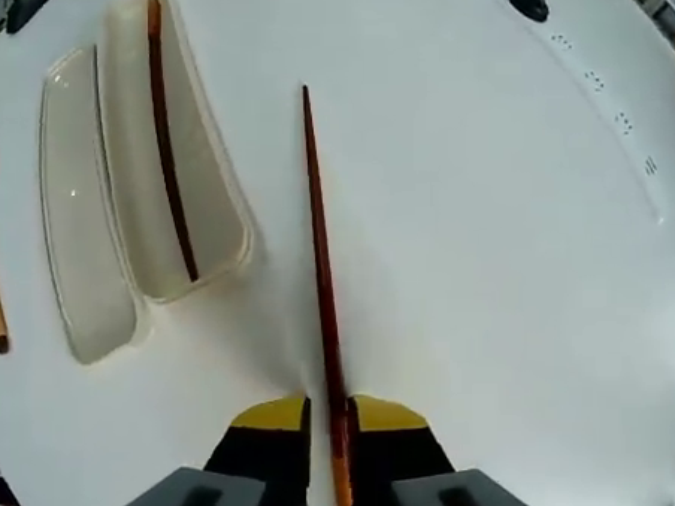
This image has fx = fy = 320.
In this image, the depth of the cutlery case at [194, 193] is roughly 5.2 in.
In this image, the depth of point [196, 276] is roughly 5.0 in.
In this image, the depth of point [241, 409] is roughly 4.7 in.
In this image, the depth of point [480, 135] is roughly 5.8 in.
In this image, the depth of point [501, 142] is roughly 5.8 in.
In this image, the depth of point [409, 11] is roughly 6.5 in.
